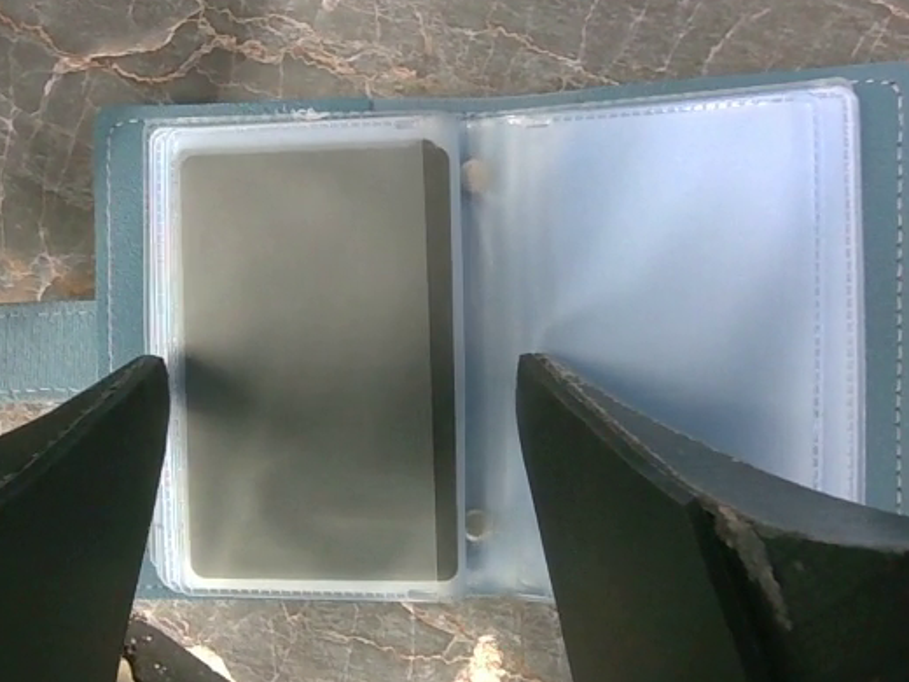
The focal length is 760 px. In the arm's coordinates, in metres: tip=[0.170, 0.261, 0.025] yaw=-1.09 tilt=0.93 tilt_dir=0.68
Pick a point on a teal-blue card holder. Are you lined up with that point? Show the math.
Teal-blue card holder: pixel (661, 299)
Spot straight below the gripper: (343, 371)
Error right in the image: about 0.061 m
Error up in the image: about 0.015 m
Image right, in the arm's axes = (cos(yaw), sin(yaw)) = (cos(-1.09), sin(-1.09)) = (0.462, -0.887)
Image up, in the arm's axes = (-sin(yaw), cos(yaw)) = (0.887, 0.462)
Move = error right * image right + error up * image up = 0.061 * (0.462, -0.887) + 0.015 * (0.887, 0.462) = (0.041, -0.047) m
Goal = tip + move = (0.170, 0.261) + (0.041, -0.047) = (0.211, 0.214) m
Length of the move = sqrt(0.041^2 + (-0.047)^2) = 0.062 m
Lined up (within 0.02 m)? 0.062 >= 0.02, so no
